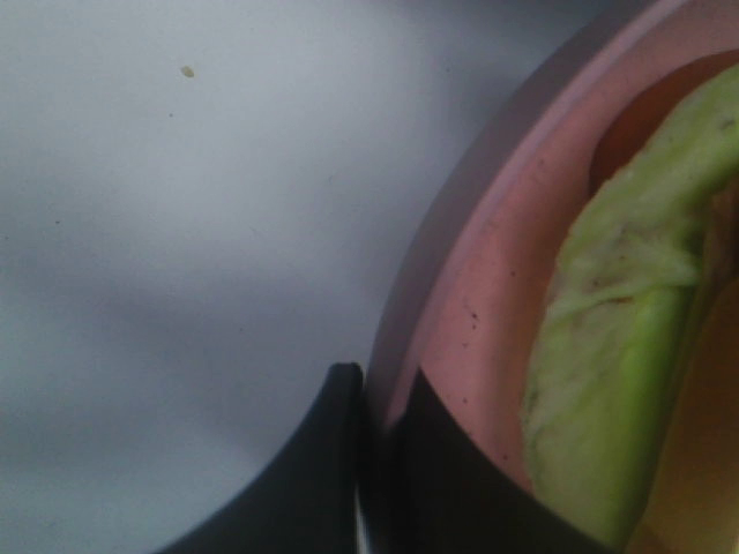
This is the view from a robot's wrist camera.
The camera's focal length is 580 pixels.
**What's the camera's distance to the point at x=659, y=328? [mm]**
109mm

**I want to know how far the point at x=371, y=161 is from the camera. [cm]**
23.4cm

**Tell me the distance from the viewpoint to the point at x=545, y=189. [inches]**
4.5in

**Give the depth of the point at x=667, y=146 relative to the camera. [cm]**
10.8cm

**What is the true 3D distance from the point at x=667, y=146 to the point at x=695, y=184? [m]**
0.009m

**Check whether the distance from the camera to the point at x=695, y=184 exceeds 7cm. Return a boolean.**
True

